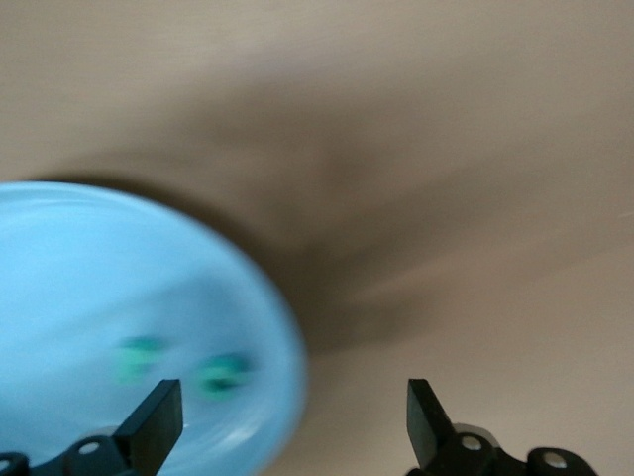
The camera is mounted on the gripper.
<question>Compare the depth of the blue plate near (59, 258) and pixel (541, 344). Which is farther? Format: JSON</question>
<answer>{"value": "pixel (541, 344)"}</answer>
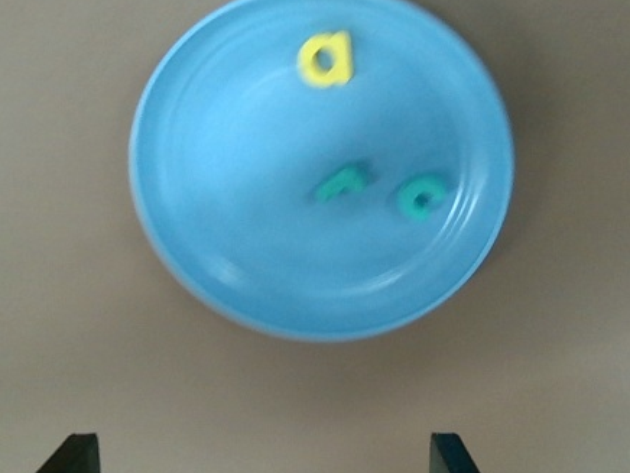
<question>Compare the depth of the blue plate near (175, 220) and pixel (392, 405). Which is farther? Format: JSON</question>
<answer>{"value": "pixel (392, 405)"}</answer>
